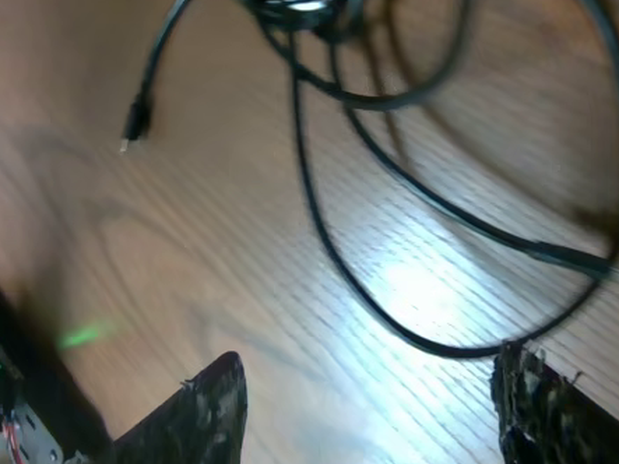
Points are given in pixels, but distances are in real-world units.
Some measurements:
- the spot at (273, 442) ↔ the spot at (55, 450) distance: 8 in.
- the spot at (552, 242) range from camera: 6 in.
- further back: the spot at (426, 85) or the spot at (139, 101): The spot at (139, 101).
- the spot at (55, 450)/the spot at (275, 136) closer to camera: The spot at (275, 136).
